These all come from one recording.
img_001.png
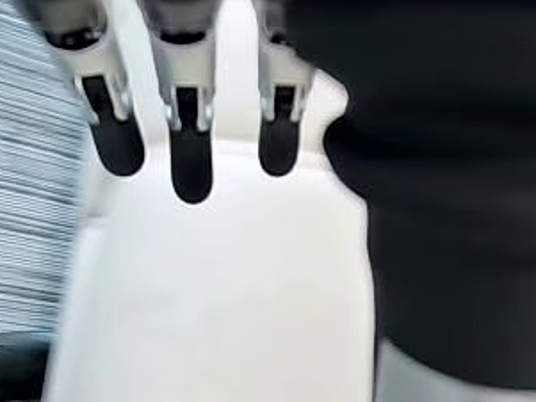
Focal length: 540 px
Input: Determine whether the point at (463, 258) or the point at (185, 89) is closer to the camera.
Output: point at (463, 258)
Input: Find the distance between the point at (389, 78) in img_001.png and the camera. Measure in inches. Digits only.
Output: 2.2
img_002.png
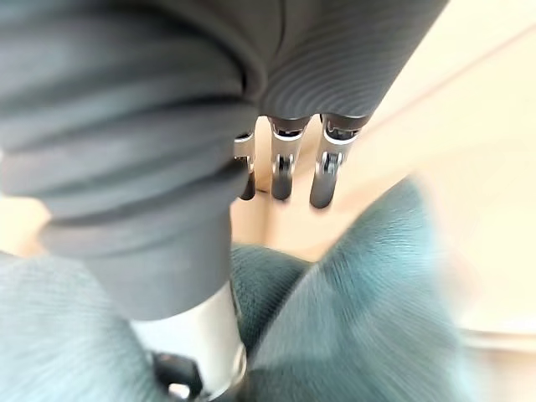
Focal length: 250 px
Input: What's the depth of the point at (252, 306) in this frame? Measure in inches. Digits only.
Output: 3.9
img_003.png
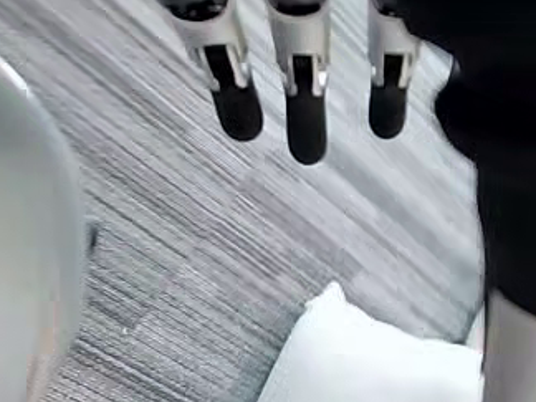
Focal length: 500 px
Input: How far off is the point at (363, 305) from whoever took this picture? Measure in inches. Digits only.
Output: 27.4
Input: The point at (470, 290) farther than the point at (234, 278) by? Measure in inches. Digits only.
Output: 5.9
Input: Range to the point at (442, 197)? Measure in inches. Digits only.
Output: 31.0
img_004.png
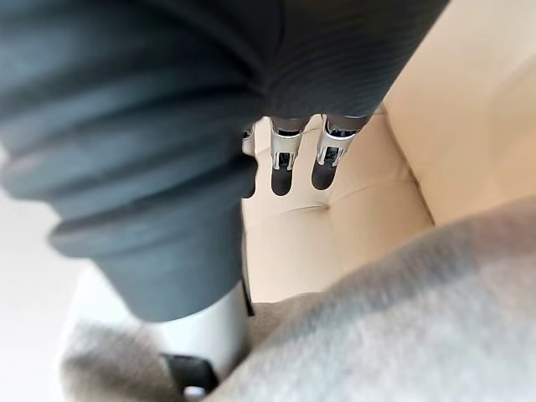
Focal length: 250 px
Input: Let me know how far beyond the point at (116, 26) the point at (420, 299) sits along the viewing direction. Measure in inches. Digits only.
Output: 1.0
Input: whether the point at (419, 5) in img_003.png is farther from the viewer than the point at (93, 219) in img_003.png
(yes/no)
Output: no
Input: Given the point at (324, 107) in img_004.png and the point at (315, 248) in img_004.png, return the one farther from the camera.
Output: point at (315, 248) in img_004.png
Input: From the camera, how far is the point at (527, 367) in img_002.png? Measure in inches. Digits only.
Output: 5.0
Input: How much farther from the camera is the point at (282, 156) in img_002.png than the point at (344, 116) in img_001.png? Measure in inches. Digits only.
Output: 3.6
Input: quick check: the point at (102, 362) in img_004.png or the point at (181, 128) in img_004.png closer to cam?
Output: point at (181, 128) in img_004.png
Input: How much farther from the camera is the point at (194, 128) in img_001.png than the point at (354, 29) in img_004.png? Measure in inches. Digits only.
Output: 4.8
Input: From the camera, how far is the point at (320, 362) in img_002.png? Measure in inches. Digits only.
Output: 3.4
